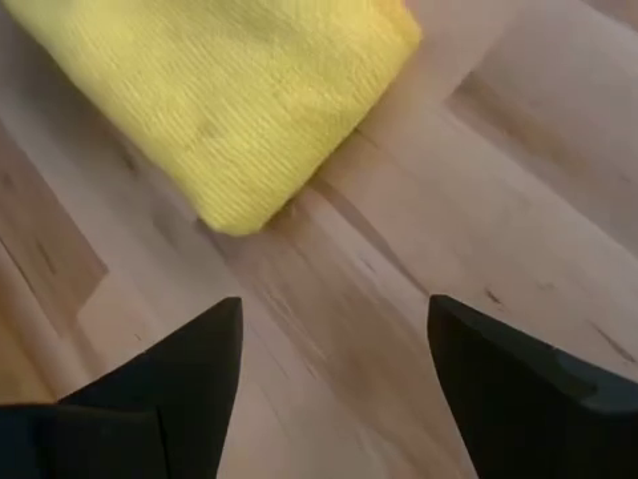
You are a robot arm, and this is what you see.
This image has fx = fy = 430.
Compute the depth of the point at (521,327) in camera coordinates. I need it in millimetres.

126 millimetres

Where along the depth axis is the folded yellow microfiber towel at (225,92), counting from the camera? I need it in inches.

5.2 inches

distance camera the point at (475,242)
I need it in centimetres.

13.2 centimetres

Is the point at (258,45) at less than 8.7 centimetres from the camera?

no

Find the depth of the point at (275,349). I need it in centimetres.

15.3 centimetres

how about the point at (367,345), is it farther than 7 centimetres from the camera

yes

